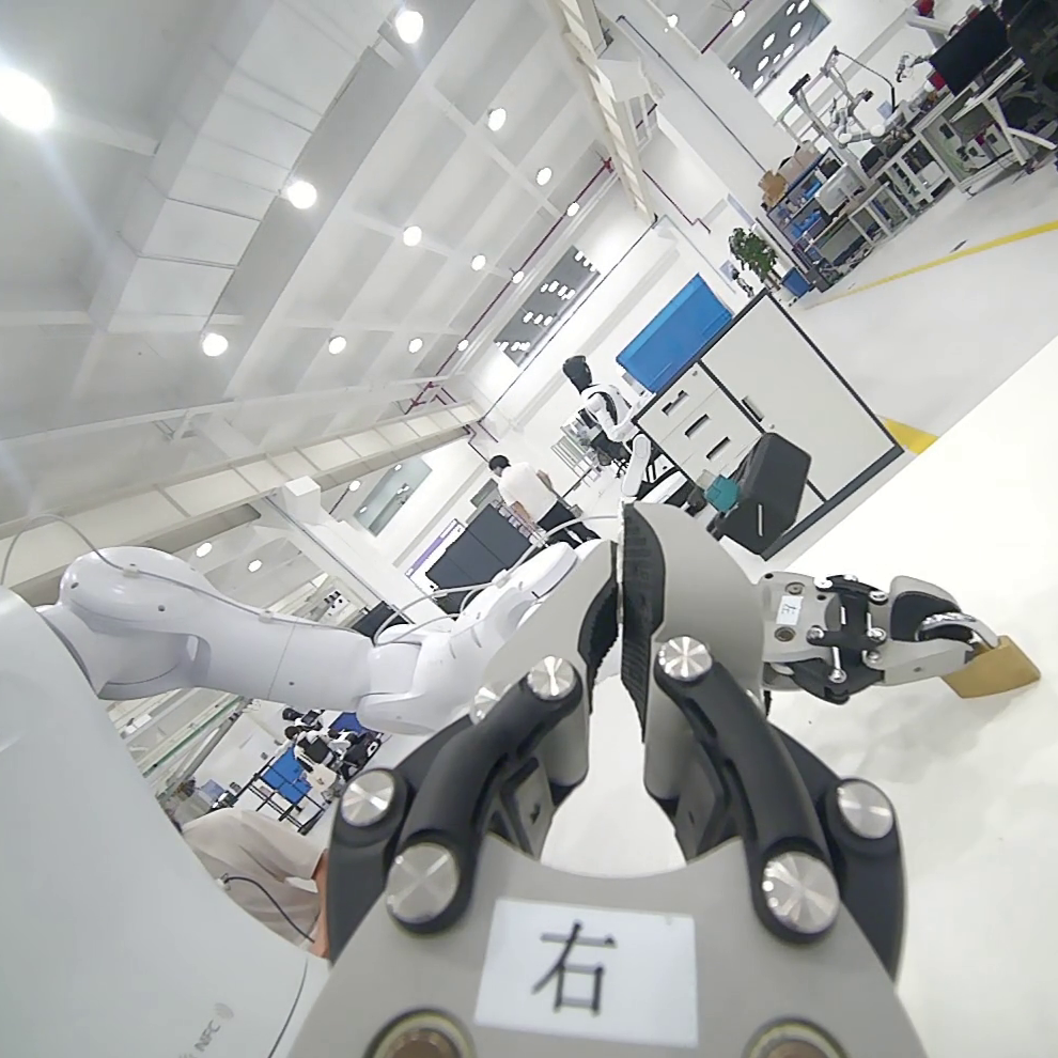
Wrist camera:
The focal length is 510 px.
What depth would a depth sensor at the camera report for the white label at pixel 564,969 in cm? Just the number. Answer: 6
